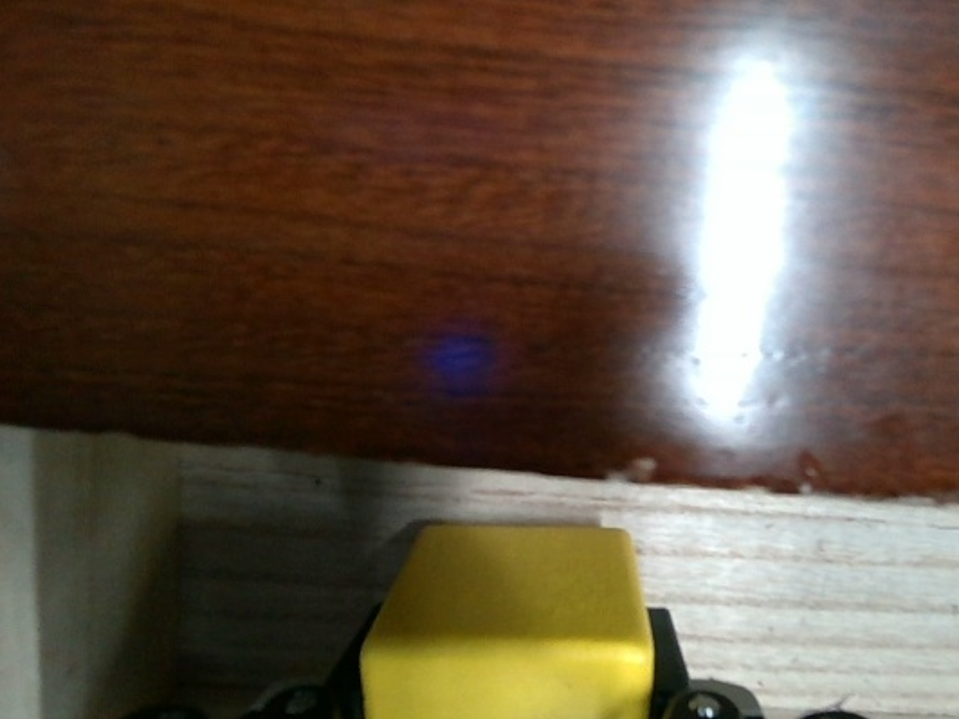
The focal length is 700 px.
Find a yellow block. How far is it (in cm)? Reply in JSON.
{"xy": [505, 664], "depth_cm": 11.4}
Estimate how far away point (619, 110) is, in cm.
7.8
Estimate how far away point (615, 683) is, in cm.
11.5
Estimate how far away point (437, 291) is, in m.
0.078
